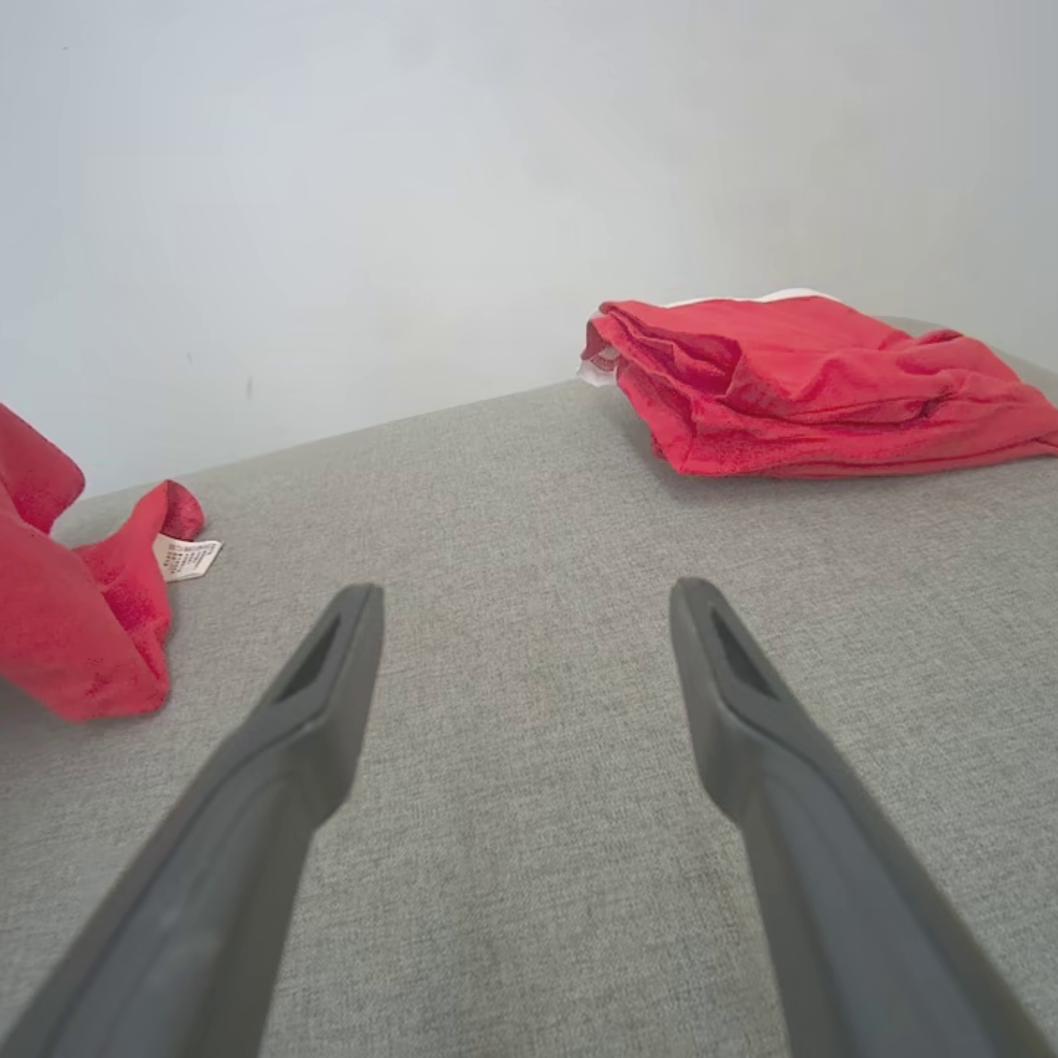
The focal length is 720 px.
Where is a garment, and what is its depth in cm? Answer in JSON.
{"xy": [782, 387], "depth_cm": 25.7}
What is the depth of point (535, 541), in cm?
28.8
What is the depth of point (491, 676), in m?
0.23
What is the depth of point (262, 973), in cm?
6.8
